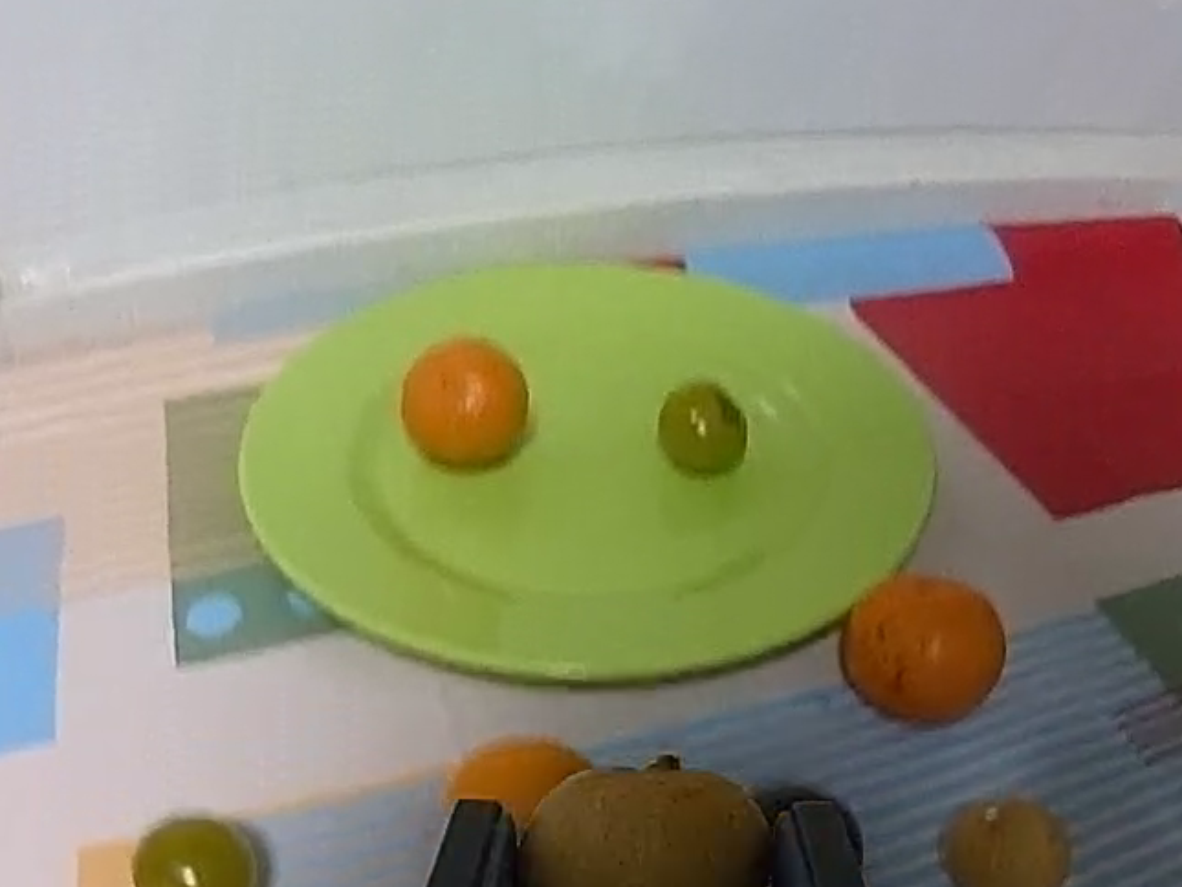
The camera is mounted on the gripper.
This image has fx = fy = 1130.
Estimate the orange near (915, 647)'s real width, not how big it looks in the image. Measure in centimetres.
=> About 4.2 centimetres.
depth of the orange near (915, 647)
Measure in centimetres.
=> Somewhere near 27.1 centimetres.
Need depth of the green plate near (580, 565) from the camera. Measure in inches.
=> I'd say 12.9 inches.
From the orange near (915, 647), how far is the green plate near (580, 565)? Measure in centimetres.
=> Roughly 10.4 centimetres in a straight line.
